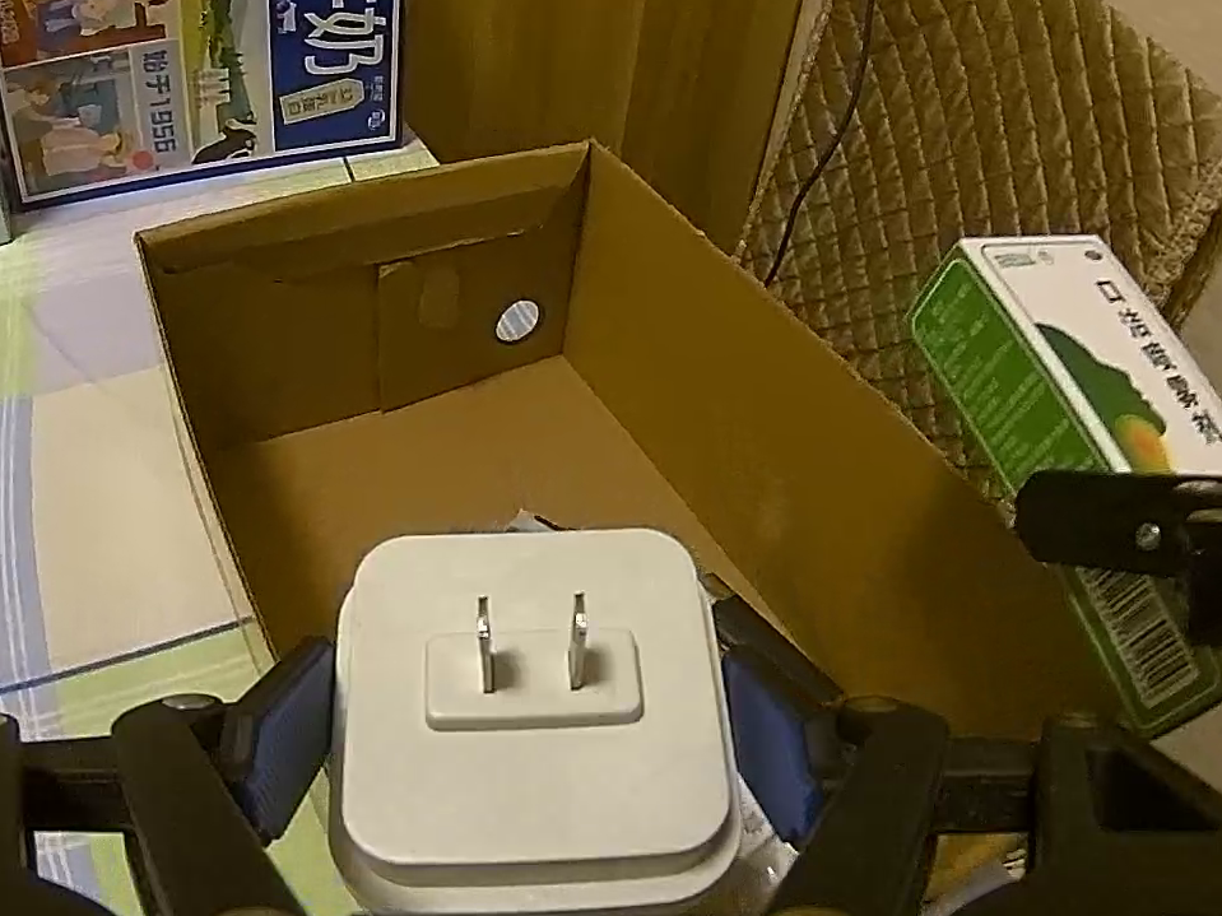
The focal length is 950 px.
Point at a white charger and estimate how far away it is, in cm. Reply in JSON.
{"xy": [533, 751], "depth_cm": 11.8}
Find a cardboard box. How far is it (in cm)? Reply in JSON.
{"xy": [356, 400], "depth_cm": 45.0}
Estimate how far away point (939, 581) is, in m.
0.300
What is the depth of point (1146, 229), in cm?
55.9
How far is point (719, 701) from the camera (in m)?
0.123
